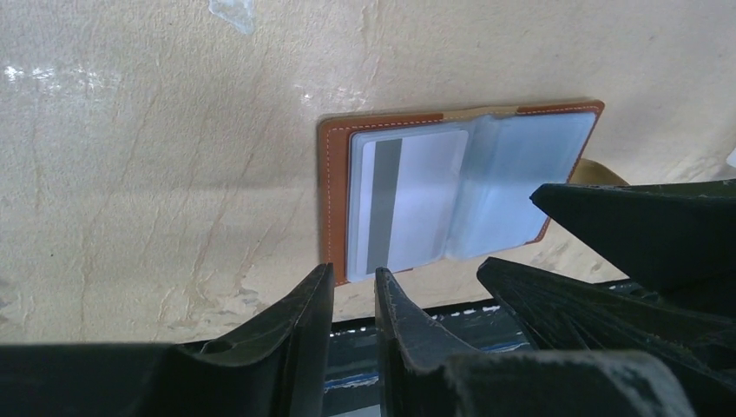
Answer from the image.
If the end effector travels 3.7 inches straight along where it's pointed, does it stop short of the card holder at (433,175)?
no
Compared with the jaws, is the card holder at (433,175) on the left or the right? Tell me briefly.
To grasp the card holder at (433,175), the jaws have to slide right.
